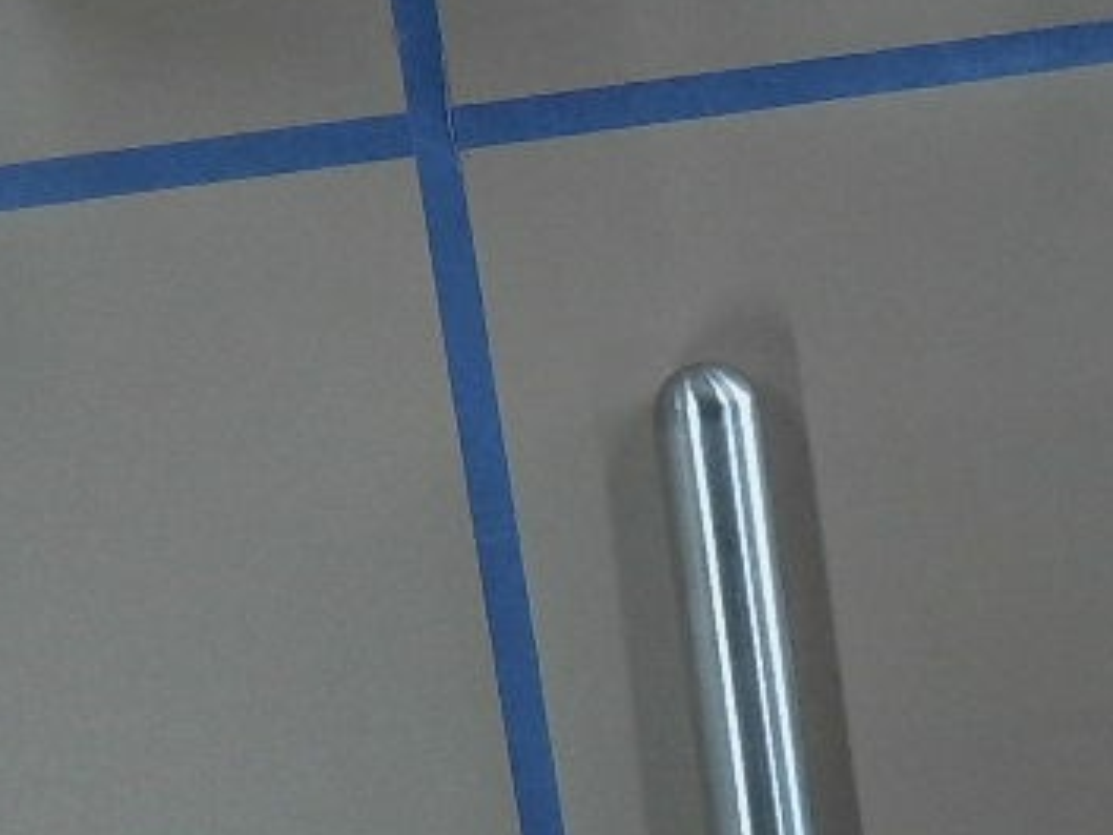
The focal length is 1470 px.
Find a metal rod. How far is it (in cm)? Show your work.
Pixel: (714, 471)
Edges: (704, 750), (795, 738)
Apparent span = sqrt((795 - 704)^2 + (750 - 738)^2) = 92 px
Physical span: about 2.1 cm
Depth = focal length * physical span / apparent span = 1470 * 2.1 / 92 = 33.6 cm
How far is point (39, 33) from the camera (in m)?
0.32
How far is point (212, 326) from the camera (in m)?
0.32
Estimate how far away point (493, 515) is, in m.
0.33
